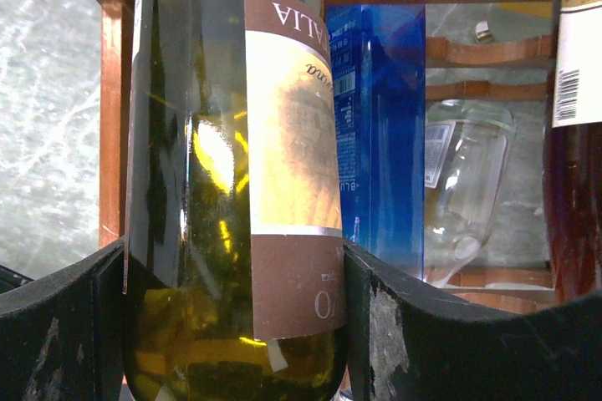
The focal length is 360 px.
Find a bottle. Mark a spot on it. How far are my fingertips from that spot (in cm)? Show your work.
Where the fingertips would meet: pixel (240, 244), depth ≈ 14.9 cm
Bottle: pixel (233, 337), depth ≈ 9.6 cm
Ahead = object depth − fingertip depth = 9.6 − 14.9 = -5.3 cm
Right of the fingertips ≈ 0.0 cm
Down from the fingertips ≈ 1.8 cm
Straight-line distance = √(ahead² + right² + down²) = √((-5.3)² + 0.0² + 1.8²) = 5.6 cm
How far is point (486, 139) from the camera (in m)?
0.359
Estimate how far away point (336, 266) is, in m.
0.115
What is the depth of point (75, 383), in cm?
8.6
